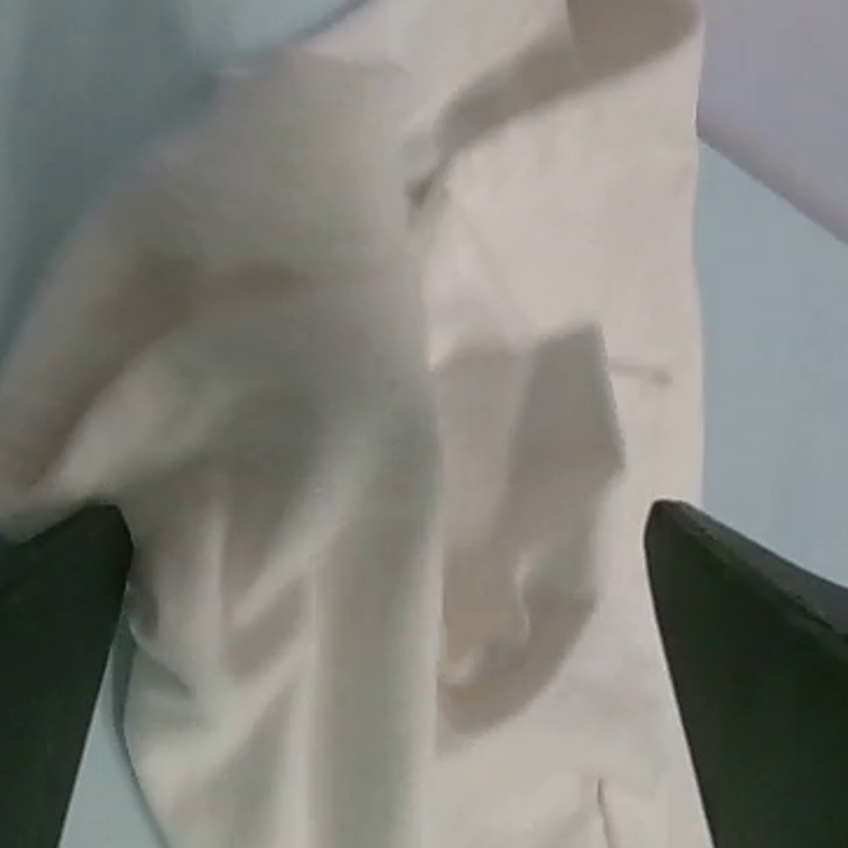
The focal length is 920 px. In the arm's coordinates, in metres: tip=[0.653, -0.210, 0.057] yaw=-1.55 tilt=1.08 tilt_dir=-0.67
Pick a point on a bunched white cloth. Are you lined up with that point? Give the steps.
Bunched white cloth: pixel (407, 435)
Going straight down, the gripper lands at: (352, 518)
Gap right in the picture ≈ 0.009 m
Gap up in the picture ≈ 0.013 m
Picture right, in the arm's axes = (cos(yaw), sin(yaw)) = (cos(-1.55), sin(-1.55)) = (0.021, -1.000)
Picture up, in the arm's axes = (-sin(yaw), cos(yaw)) = (1.000, 0.021)
Move = gap right × picture right + gap up × picture up = 0.009 × (0.021, -1.000) + 0.013 × (1.000, 0.021) = (0.013, -0.009) m
Goal = tip + move = (0.653, -0.210) + (0.013, -0.009) = (0.666, -0.219) m
Distance to move = √(0.013² + (-0.009)²) = 0.016 m
Lined up (within 0.02 m)? 0.016 < 0.02, so yes
